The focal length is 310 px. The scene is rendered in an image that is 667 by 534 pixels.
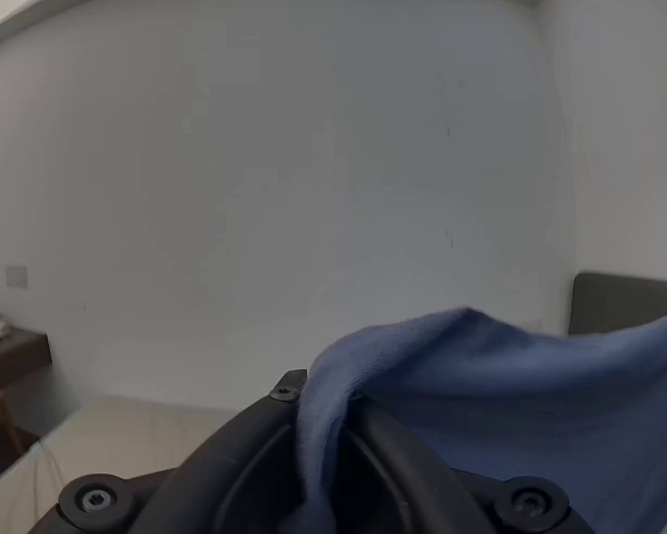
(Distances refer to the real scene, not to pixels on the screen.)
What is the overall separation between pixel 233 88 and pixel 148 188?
0.461 m

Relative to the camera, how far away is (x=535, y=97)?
1019 mm

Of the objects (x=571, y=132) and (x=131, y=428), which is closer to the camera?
(x=131, y=428)

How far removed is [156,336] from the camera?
963 mm

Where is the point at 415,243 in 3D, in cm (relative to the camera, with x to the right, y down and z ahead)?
(27.7, -7.8, 102.1)

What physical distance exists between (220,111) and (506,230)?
112.2 cm

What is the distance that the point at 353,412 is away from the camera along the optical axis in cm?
9.0

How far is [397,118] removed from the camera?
3.190 feet

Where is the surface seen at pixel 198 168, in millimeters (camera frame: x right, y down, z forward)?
(-446, -323, 921)

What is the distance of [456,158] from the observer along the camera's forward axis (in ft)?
3.304

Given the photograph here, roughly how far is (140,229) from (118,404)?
2.234 ft

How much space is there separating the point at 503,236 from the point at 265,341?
3.081 ft

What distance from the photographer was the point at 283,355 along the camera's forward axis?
3.324 ft

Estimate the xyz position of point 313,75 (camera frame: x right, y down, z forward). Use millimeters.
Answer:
(-62, -658, 927)

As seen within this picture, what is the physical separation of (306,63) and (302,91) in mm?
118

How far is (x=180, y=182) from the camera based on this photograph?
0.919 metres

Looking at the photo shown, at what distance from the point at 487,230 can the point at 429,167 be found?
321mm

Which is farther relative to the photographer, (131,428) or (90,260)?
(90,260)

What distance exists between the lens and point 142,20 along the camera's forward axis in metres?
0.818

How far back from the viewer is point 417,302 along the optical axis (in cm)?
104.3
